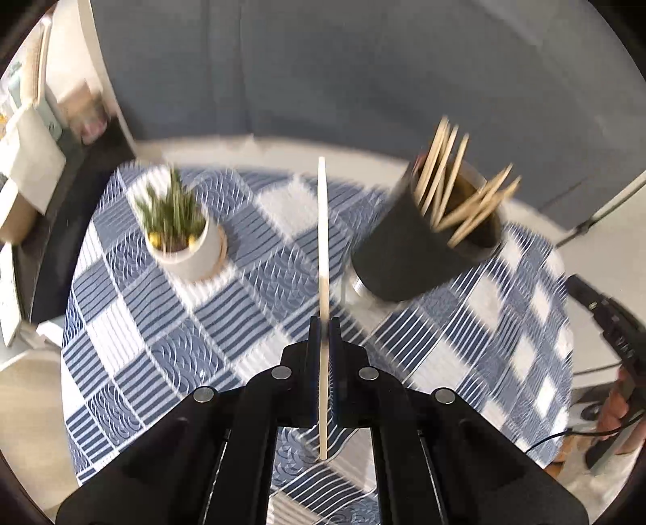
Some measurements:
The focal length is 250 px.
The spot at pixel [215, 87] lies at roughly 252 mm from the camera.
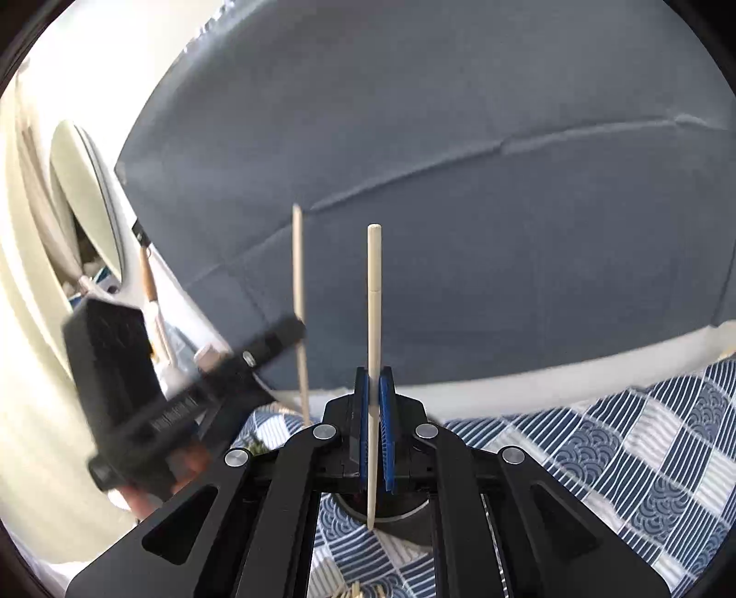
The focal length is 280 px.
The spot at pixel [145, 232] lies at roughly 425 mm from the camera.
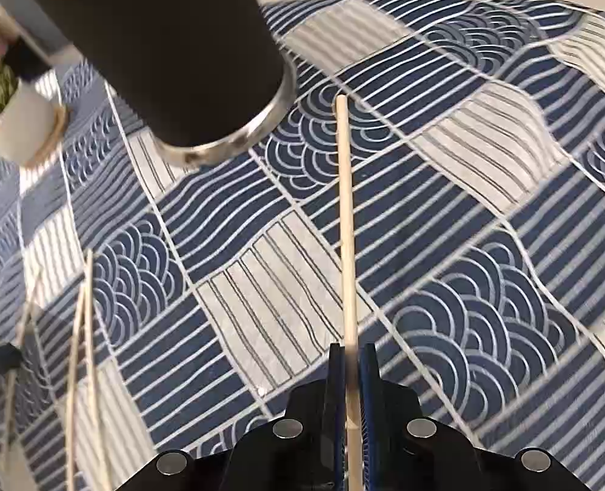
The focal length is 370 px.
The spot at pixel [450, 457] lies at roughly 65 mm from the camera.
